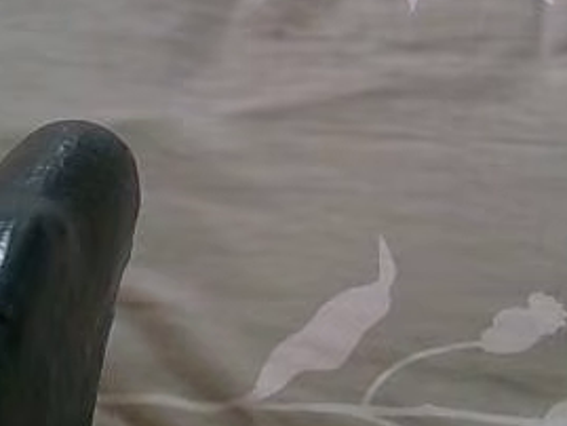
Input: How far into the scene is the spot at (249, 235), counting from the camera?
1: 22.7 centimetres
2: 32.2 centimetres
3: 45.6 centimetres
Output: 2
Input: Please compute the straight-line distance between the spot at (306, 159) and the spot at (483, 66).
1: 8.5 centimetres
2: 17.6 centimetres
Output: 1
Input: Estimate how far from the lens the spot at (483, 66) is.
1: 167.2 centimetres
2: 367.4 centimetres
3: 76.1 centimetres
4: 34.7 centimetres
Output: 4
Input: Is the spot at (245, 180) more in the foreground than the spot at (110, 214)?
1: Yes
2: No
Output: 2
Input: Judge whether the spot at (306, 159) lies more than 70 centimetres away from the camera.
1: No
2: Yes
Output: 1
